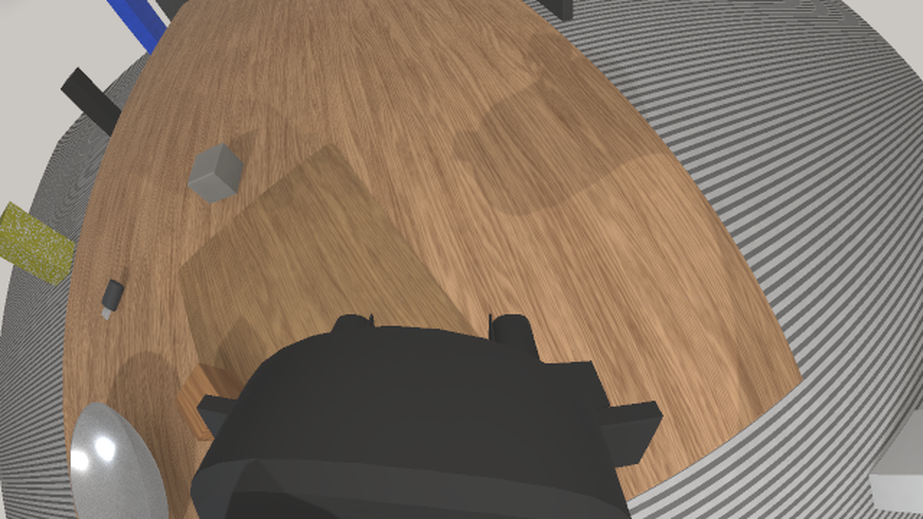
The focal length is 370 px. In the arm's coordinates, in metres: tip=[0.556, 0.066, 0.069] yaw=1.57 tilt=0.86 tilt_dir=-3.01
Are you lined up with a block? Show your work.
Block: pixel (205, 385)
Spot straight below the gripper: (479, 371)
Error right in the picture ≈ -0.204 m
Error up in the picture ≈ -0.024 m
Picture right, in the arm's axes = (cos(yaw), sin(yaw)) = (cos(1.57), sin(1.57)) = (0.001, 1.000)
Picture up, in the arm's axes = (-sin(yaw), cos(yaw)) = (-1.000, 0.001)
Move = error right · picture right + error up · picture up = -0.204 · (0.001, 1.000) + (-0.024) · (-1.000, 0.001) = (0.024, -0.204) m
Goal = tip + move = (0.556, 0.066) + (0.024, -0.204) = (0.580, -0.138) m
Length of the move = √(0.024² + (-0.204)²) = 0.205 m
Lined up (within 0.02 m)? 0.205 ≥ 0.02, so no
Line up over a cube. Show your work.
Cube: pixel (215, 173)
Spot straight below the gripper: (479, 371)
Error right in the picture ≈ -0.265 m
Error up in the picture ≈ 0.187 m
Picture right, in the arm's axes = (cos(yaw), sin(yaw)) = (cos(1.57), sin(1.57)) = (0.001, 1.000)
Picture up, in the arm's axes = (-sin(yaw), cos(yaw)) = (-1.000, 0.001)
Move = error right · picture right + error up · picture up = -0.265 · (0.001, 1.000) + 0.187 · (-1.000, 0.001) = (-0.187, -0.265) m
Goal = tip + move = (0.556, 0.066) + (-0.187, -0.265) = (0.369, -0.199) m
Length of the move = √((-0.187)² + (-0.265)²) = 0.324 m
Lined up before moving (within 0.02 m)? 0.324 ≥ 0.02, so no
